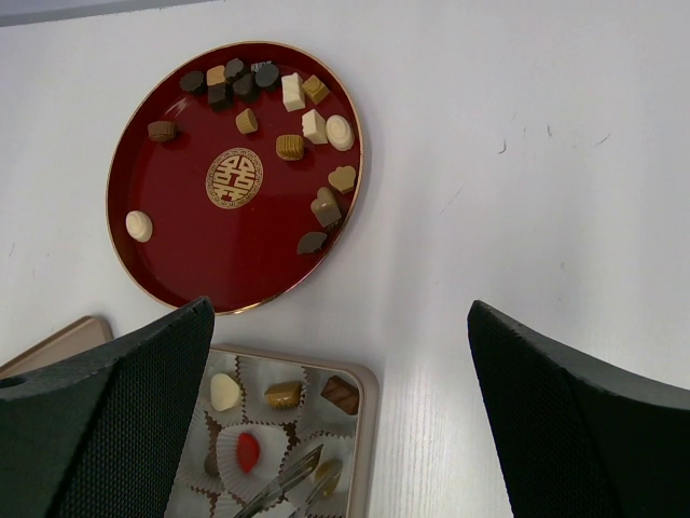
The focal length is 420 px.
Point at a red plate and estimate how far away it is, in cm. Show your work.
Position in the image: (233, 256)
Edges: (163, 302), (305, 54)
Size in the image = √((305 - 163)² + (302 - 54)²) = 286 px
True size ≈ 29.9 cm
Distance from the camera = focal length · true size / size in the image = 420 · 29.9 / 286 = 43.9 cm
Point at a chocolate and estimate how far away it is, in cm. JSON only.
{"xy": [339, 391], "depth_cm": 37.1}
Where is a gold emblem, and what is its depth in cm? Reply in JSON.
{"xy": [235, 173], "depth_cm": 46.2}
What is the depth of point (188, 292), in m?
0.447
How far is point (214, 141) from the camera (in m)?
0.479
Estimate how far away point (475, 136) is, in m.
0.400
